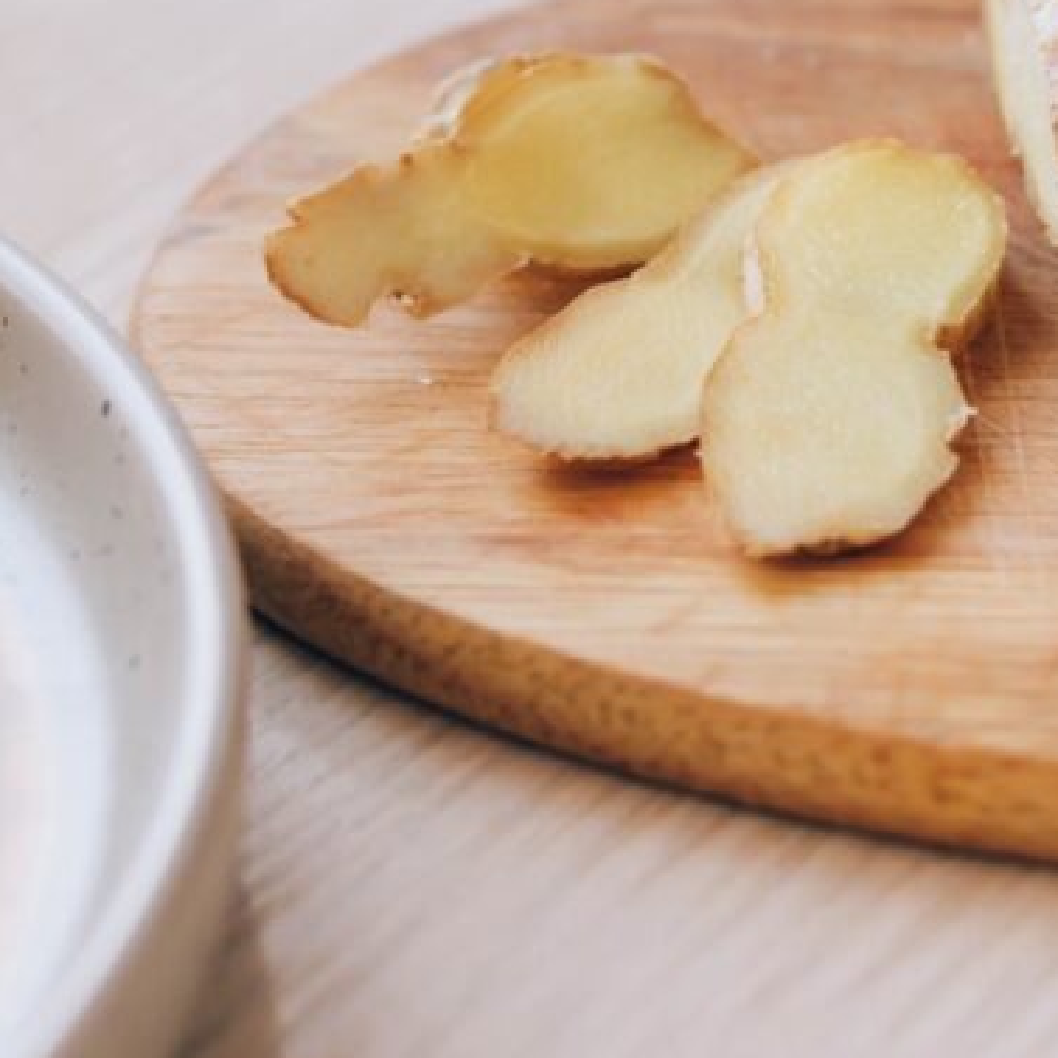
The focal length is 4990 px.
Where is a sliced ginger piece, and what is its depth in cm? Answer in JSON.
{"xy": [509, 186], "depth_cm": 46.0}
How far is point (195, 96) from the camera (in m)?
0.532
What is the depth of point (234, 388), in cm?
45.3
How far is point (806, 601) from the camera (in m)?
0.416
